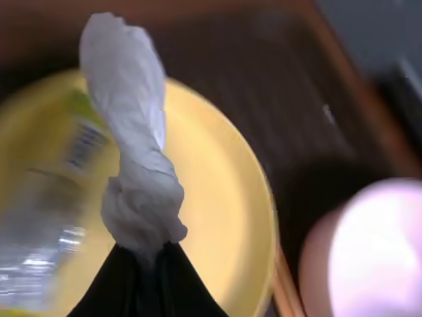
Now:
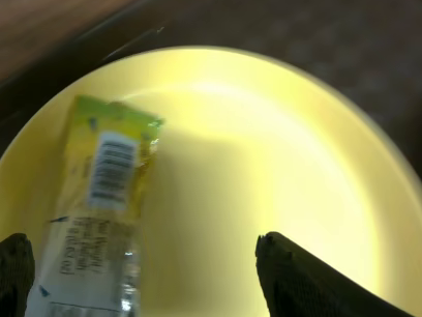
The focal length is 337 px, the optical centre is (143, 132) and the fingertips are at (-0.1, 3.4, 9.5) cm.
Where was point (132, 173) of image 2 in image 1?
[93, 150]
